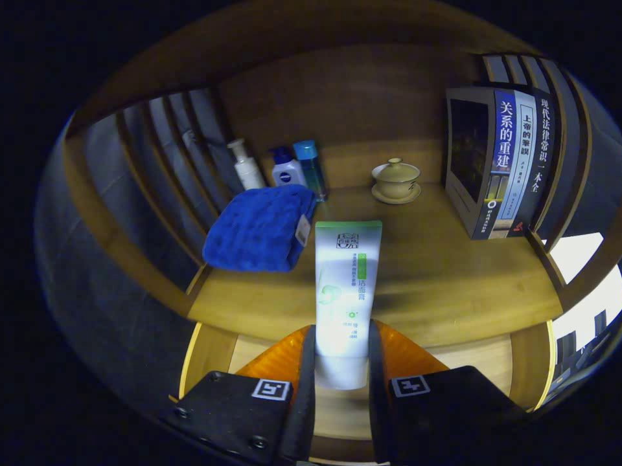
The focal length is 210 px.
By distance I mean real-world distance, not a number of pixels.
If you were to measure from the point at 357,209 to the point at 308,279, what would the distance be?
0.570 feet

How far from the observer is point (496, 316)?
0.142 m

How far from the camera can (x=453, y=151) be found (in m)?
0.251

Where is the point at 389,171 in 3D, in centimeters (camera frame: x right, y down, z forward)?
(12.8, -12.1, 32.5)

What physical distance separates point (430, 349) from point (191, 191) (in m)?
0.434

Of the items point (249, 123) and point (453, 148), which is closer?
point (453, 148)

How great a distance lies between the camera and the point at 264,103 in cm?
34.9

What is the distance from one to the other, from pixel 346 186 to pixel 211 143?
1.025ft

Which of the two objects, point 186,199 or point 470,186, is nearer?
point 470,186

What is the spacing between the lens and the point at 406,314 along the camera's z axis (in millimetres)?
191

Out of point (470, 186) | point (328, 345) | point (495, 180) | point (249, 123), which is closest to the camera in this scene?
point (328, 345)

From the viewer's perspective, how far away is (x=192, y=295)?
293 millimetres

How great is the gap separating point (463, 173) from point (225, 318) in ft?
1.325

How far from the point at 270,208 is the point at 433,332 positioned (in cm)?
29.6

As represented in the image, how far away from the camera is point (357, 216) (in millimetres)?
347

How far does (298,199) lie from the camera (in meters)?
0.338

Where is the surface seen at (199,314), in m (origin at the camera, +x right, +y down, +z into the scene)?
(-0.174, 0.136, 0.269)

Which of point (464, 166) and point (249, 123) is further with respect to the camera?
point (249, 123)

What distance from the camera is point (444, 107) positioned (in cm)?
25.6

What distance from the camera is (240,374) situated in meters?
0.070

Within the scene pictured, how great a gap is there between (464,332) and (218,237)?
360 millimetres

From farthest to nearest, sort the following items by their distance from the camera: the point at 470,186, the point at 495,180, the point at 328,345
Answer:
1. the point at 470,186
2. the point at 495,180
3. the point at 328,345

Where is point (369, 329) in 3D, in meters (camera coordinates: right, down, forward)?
(0.034, 0.067, 0.113)
